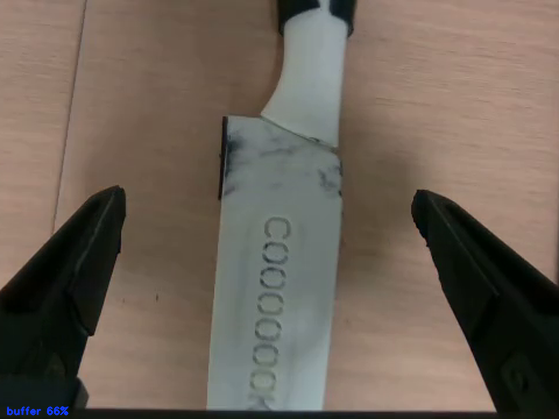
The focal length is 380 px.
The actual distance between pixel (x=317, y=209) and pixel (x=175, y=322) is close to 7cm.
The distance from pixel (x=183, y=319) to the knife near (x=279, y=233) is 5cm.
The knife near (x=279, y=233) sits 14cm from the camera.
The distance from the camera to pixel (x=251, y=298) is 14cm.
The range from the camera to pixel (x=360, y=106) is 17cm.
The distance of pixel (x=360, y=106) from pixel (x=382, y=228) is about 5cm.
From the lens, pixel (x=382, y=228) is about 17cm away.
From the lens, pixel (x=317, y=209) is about 14cm away.
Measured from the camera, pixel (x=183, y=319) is 15cm away.
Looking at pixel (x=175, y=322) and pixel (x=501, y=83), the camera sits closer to pixel (x=175, y=322).
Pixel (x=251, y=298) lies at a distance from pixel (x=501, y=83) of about 15cm.
